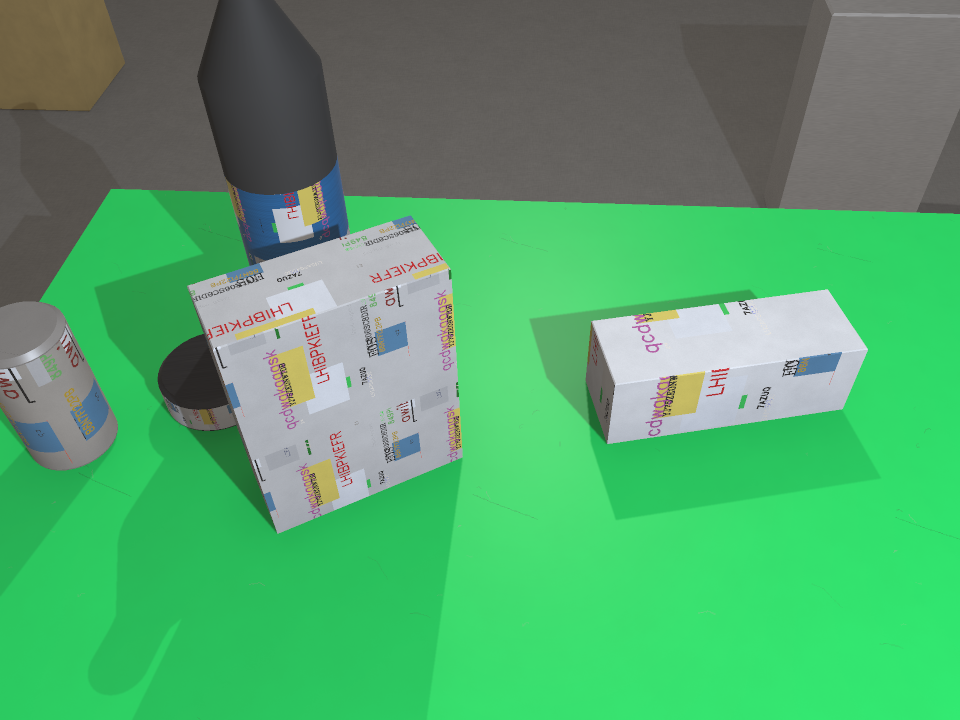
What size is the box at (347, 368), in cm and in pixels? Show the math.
Real size ≈ 14.8 cm
Edges: (231, 410), (454, 330)
Apparent size = √((454 − 231)² + (410 − 330)²) = 237 px
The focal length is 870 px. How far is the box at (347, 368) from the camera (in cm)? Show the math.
Distance = focal length × real size / apparent size = 870 × 14.8 / 237 = 54.3 cm
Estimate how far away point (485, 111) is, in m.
2.190
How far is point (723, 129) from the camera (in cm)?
210.6
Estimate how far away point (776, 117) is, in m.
2.138
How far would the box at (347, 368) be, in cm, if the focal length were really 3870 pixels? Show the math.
Distance = focal length × real size / apparent size = 3870 × 14.8 / 237 = 241.7 cm
